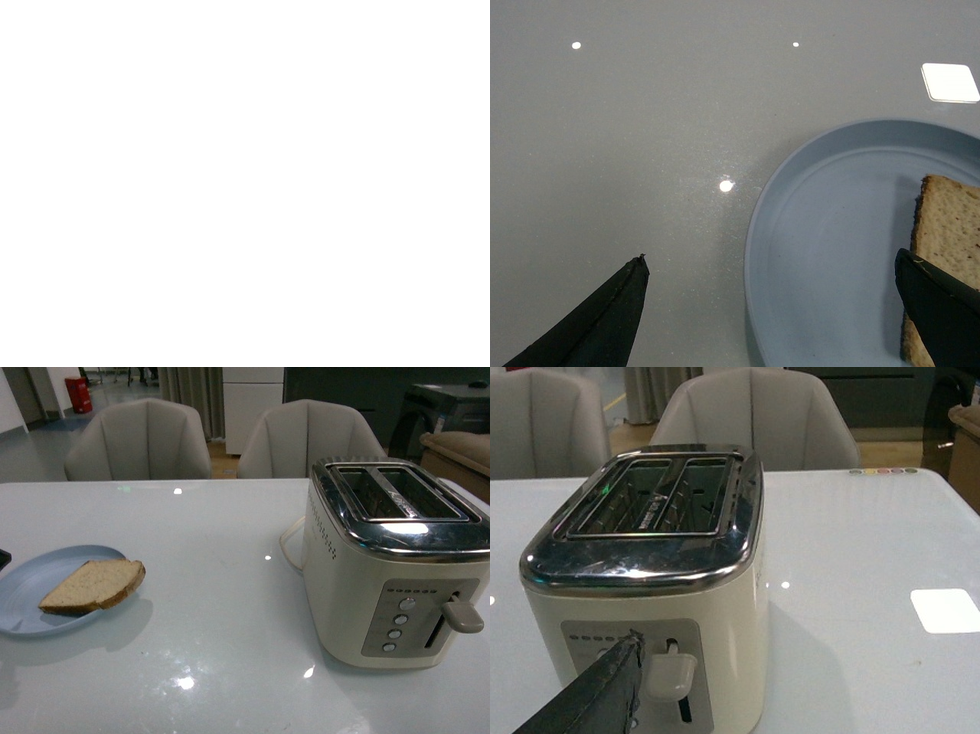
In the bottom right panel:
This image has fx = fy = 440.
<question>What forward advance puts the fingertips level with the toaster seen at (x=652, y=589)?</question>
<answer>12.3 centimetres</answer>
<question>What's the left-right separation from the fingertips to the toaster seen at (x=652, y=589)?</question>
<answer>left by 7.4 centimetres</answer>
